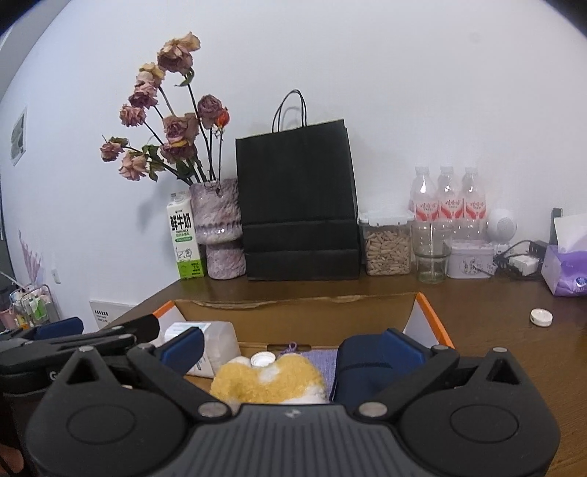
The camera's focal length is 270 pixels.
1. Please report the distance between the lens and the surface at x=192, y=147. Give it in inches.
20.4
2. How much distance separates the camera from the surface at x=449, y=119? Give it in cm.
50.0
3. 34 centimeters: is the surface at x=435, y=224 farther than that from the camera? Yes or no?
Yes
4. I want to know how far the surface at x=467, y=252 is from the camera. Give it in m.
0.469
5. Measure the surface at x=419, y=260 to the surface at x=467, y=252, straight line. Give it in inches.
4.2
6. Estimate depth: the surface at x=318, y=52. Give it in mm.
530
